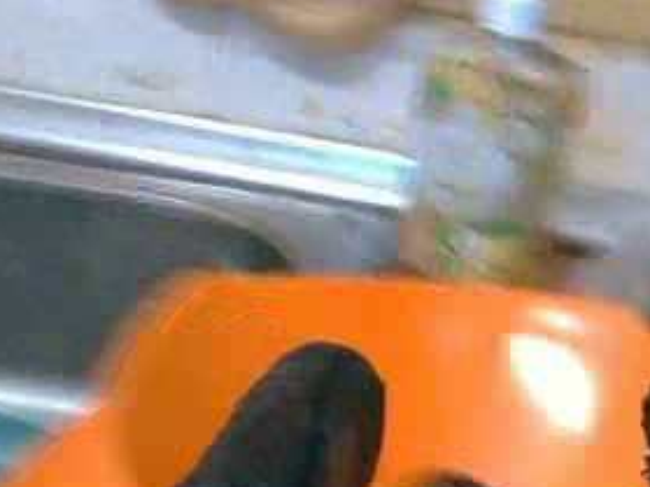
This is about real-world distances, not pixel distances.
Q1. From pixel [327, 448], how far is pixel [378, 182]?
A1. 49.7 cm.

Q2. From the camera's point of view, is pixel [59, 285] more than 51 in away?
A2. Nope.

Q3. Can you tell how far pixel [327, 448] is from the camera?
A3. 8.1 cm.

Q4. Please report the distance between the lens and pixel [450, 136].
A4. 45.9 cm.

